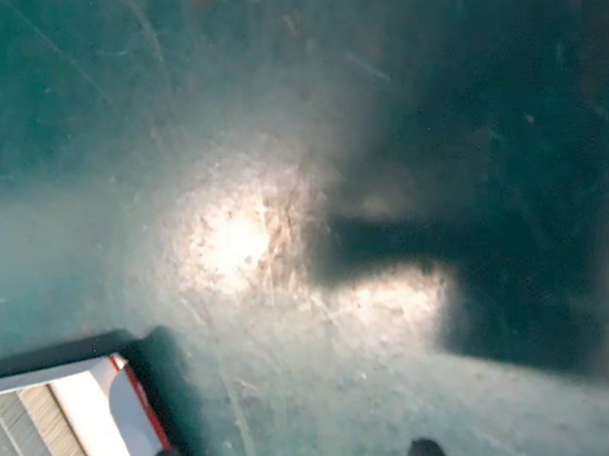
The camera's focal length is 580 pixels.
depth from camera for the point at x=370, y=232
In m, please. Looks like 0.108 m.
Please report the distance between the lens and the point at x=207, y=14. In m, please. About 0.099 m.
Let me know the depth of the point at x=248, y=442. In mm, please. Depth: 143 mm.
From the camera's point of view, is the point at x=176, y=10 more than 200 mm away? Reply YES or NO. NO
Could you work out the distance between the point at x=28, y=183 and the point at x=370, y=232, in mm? It's about 80 mm.
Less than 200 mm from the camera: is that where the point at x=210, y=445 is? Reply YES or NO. YES
